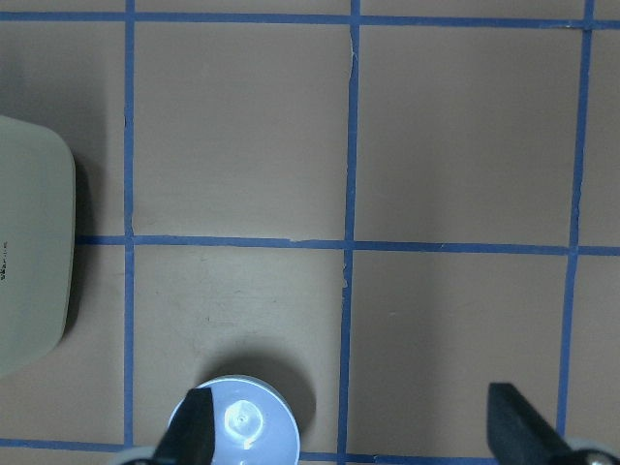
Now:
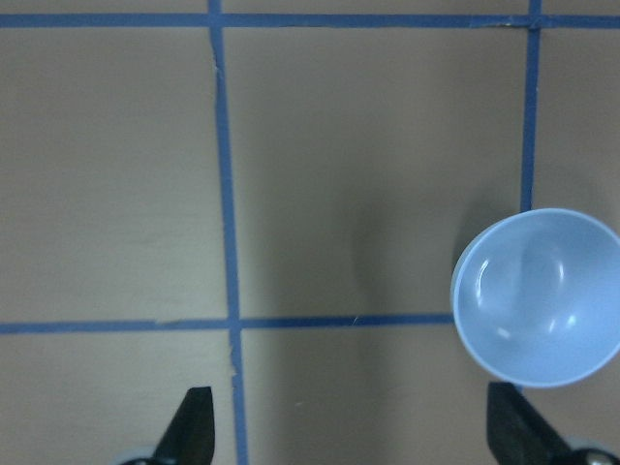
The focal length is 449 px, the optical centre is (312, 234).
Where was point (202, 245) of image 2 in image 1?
[329, 183]
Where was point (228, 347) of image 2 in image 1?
[342, 263]
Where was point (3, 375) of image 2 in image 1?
[172, 276]
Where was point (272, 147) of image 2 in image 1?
[386, 112]
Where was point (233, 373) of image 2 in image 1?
[345, 285]
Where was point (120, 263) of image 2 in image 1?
[268, 194]
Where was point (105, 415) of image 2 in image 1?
[245, 312]
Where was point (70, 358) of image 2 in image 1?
[224, 265]
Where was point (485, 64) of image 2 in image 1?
[550, 55]
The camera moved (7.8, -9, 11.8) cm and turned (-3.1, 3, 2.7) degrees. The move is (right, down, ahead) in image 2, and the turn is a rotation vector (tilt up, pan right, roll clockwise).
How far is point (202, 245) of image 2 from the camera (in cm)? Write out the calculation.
Same point in image 1: (329, 183)
Lens distortion: small
Corrected for the turn = (329, 183) rotated by (3.1, -3, -2.7) degrees = (303, 158)
Shift in x = 303 - 202 = 101 px
Pixels from centre = 303 - 312 = -9 px
Depth = (focal length × move right - pixels from centre × move ahead) / shift = (449 × 7.8 - (-9) × 11.8) / 101 = (3502.2 - (-106.2)) / 101 = 3608.4 / 101 = 35.7 cm
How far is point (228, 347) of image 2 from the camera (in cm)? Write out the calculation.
Same point in image 1: (342, 263)
Lens distortion: small
Corrected for the turn = (342, 263) rotated by (3.1, -3, -2.7) degrees = (319, 238)
Shift in y = 238 - 347 = -109 px
Pixels from centre = 238 - 234 = 4 px
Depth = (focal length × move down - pixels from centre × move ahead) / shift = (449 × (-9) - 4 × 11.8) / (-109) = (-4041 - 47.2) / (-109) = -4088.2 / (-109) = 37.5 cm
